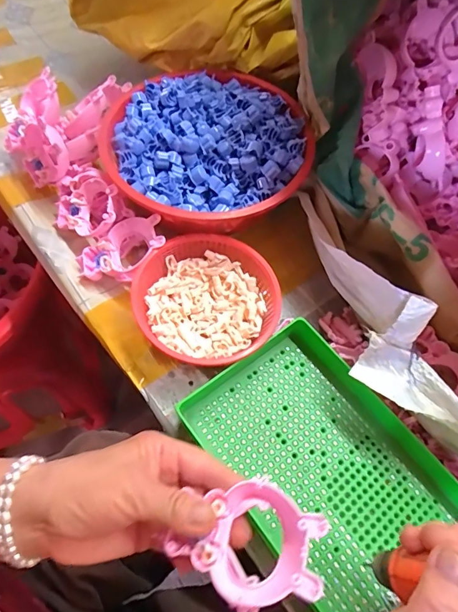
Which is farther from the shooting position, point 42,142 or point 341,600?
point 42,142

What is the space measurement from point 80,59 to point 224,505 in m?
0.69

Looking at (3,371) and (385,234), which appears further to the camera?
(3,371)

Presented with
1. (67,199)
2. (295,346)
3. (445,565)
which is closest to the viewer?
(445,565)

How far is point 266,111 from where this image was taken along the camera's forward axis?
1.450 ft

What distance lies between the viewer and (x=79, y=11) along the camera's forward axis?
542mm

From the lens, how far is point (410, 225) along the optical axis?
1.271ft

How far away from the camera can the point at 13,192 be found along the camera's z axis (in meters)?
0.48

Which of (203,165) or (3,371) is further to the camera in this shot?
(3,371)

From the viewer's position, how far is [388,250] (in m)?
0.44

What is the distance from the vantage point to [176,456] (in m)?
0.28

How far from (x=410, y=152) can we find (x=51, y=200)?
0.43m

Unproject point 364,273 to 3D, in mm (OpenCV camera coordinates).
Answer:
(119, -29, 359)

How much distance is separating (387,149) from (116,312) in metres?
0.34

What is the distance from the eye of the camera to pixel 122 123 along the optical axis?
0.44 metres

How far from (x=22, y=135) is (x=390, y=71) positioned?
0.41 metres

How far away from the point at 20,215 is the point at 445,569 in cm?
49.5

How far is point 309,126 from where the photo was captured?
1.445 ft

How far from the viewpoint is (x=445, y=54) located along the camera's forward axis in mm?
434

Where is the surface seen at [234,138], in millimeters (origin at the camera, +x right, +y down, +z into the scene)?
(6, -180, 431)

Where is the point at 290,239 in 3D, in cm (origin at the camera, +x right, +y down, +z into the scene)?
(7.1, -7.8, 47.5)

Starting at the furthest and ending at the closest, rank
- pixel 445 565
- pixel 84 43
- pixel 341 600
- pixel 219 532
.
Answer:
1. pixel 84 43
2. pixel 341 600
3. pixel 219 532
4. pixel 445 565

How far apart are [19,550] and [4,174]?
0.44m
